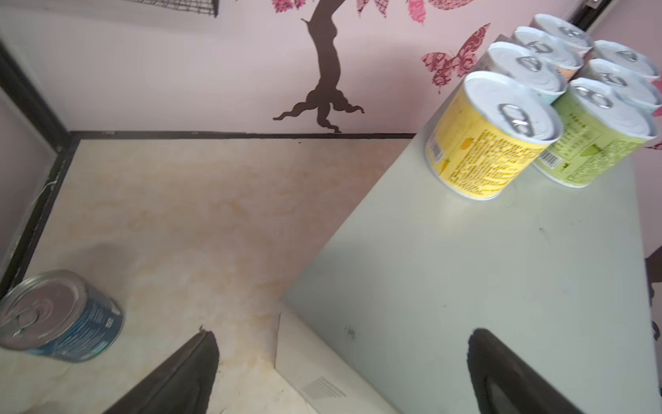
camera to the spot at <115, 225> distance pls Approximately 50.5 centimeters.
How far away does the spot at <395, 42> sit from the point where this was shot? Approximately 61.5 centimeters.
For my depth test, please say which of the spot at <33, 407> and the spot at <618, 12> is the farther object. The spot at <618, 12>.
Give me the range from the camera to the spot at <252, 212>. Approximately 57.0 centimeters.
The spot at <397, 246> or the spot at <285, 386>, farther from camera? The spot at <285, 386>.
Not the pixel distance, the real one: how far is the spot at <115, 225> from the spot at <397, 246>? Approximately 54.9 centimeters.
